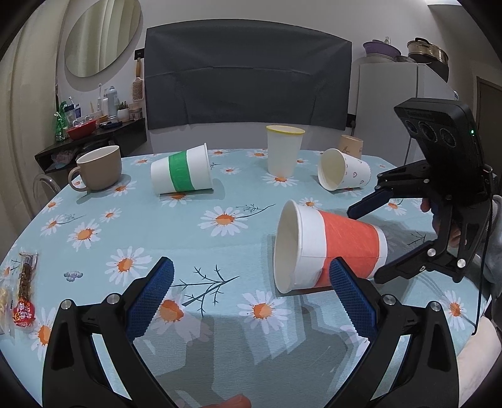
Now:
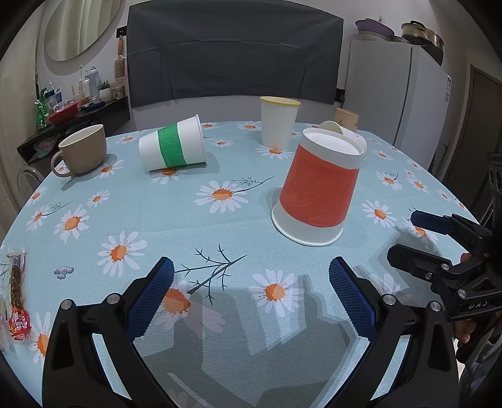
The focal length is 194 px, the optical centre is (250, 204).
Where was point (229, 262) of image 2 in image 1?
[223, 281]
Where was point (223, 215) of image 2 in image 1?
[223, 238]
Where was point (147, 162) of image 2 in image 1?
[157, 186]
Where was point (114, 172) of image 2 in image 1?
[127, 192]
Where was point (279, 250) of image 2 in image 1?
[271, 273]
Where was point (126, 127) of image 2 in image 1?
[142, 148]
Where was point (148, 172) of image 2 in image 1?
[158, 195]
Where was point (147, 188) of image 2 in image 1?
[156, 209]
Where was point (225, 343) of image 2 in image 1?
[209, 352]
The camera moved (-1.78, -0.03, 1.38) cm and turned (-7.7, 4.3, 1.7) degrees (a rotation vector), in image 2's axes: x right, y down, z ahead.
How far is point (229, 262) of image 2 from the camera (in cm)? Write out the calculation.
In image 1: (223, 281)
Lens distortion: small
Without the rotation = (223, 281) rotated by (7.7, -4.3, -1.7) degrees = (211, 254)
Parallax in x = 211 - 229 = -18 px
Pixels from centre = 211 - 250 = -39 px
Depth = (focal length · move right - pixels from centre · move ahead) / parallax = (194 · (-1.78) - (-39) · 1.38) / (-18) = (-345.32 - (-53.82)) / (-18) = -291.5 / (-18) = 16.2 cm
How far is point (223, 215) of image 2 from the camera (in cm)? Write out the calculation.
In image 1: (223, 238)
Lens distortion: small
Without the rotation = (223, 238) rotated by (7.7, -4.3, -1.7) degrees = (209, 213)
Parallax in x = 209 - 223 = -14 px
Pixels from centre = 209 - 250 = -41 px
Depth = (focal length · move right - pixels from centre · move ahead) / parallax = (194 · (-1.78) - (-41) · 1.38) / (-14) = (-345.32 - (-56.58)) / (-14) = -288.74 / (-14) = 20.6 cm
